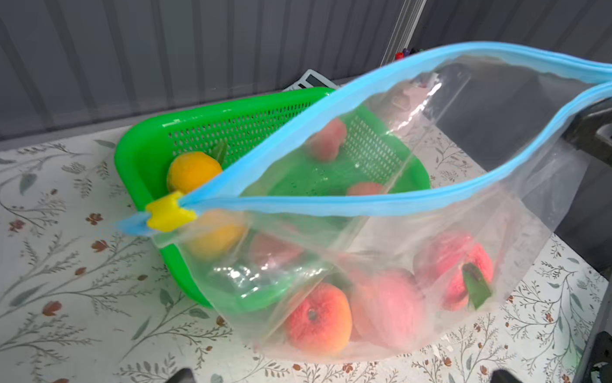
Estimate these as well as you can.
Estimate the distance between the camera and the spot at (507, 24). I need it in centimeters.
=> Roughly 60.0 cm.
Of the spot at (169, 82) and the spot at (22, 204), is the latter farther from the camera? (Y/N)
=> N.
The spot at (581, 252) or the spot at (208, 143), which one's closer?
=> The spot at (208, 143).
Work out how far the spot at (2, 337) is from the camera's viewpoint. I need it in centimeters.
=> Roughly 31.3 cm.
